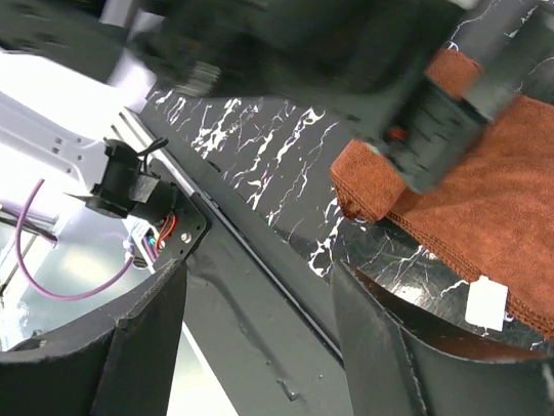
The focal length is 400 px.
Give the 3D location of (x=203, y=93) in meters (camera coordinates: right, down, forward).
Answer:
(-0.029, -0.045, 0.158)

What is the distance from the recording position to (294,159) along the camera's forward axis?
1.544 ft

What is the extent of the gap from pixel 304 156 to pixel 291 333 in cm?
19.6

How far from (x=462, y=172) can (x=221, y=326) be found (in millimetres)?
295

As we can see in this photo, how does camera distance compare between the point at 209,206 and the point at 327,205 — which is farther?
the point at 209,206

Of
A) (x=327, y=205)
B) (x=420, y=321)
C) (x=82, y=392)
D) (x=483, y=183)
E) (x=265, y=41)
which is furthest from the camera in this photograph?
(x=327, y=205)

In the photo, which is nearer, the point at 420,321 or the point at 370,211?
the point at 420,321

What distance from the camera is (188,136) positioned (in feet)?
2.023

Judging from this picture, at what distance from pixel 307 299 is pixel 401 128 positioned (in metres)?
0.227

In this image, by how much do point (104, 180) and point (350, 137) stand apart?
284 mm

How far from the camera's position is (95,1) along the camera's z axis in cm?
12.1

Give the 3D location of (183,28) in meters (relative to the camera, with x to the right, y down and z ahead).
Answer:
(-0.032, -0.061, 0.135)

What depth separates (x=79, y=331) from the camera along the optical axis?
0.264 feet

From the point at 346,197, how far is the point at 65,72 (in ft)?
2.012

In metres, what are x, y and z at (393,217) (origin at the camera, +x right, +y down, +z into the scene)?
(0.105, 0.009, 0.365)

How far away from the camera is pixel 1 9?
117mm

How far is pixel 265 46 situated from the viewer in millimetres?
147

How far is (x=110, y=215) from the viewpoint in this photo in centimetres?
50.6

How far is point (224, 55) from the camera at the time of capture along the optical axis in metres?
0.144

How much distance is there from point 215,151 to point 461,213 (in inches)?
13.49

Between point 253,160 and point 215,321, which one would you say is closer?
point 215,321

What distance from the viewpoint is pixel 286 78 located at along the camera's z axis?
0.168 metres

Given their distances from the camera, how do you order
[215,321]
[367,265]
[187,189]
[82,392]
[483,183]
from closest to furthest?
[82,392] → [483,183] → [367,265] → [215,321] → [187,189]
